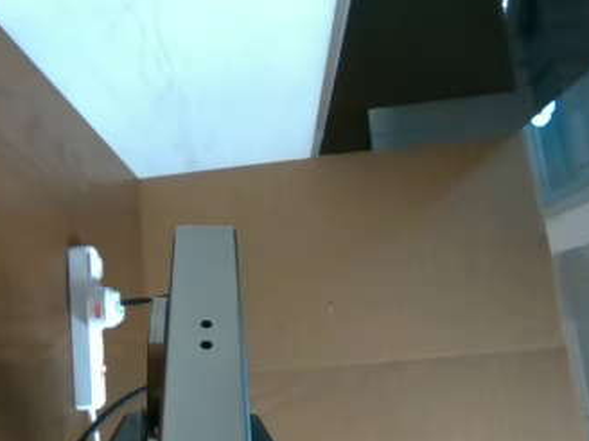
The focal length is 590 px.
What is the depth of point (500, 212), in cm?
110.7
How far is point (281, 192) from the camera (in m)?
1.18
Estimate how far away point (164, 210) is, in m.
1.20
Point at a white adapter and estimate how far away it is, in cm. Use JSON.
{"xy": [96, 302], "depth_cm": 74.8}
